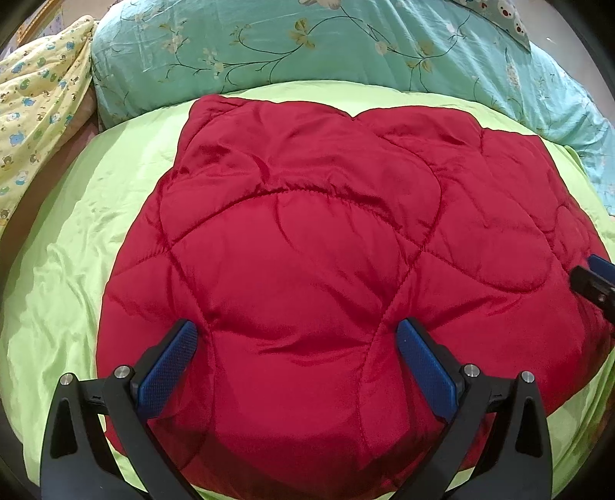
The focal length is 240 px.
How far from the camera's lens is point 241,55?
342 mm

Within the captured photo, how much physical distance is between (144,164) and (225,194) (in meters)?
0.30

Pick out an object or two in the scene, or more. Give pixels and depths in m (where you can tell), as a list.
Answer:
- teal floral duvet (346, 49): 0.334 m
- yellow printed blanket (34, 115)
- lime-green bed sheet (77, 250)
- red quilted padded garment (308, 250): 0.109 m

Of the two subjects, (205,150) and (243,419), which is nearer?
(243,419)

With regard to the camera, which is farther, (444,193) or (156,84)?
(156,84)

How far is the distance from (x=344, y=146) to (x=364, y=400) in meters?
0.14

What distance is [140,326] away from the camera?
102mm

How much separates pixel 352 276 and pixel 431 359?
0.165ft

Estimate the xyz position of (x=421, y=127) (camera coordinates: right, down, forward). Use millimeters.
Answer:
(107, -108, 165)

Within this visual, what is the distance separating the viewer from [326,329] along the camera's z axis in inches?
3.81

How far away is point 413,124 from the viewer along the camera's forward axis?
0.17 metres

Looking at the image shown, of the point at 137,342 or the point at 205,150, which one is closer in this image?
the point at 137,342

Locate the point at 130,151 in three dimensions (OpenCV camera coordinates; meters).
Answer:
(-0.312, -0.188, 0.336)

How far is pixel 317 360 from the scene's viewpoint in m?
0.09

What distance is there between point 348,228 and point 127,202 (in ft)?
1.01

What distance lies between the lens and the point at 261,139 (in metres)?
0.15

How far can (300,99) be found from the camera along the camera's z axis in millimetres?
365

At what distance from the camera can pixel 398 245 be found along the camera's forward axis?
11.0 centimetres
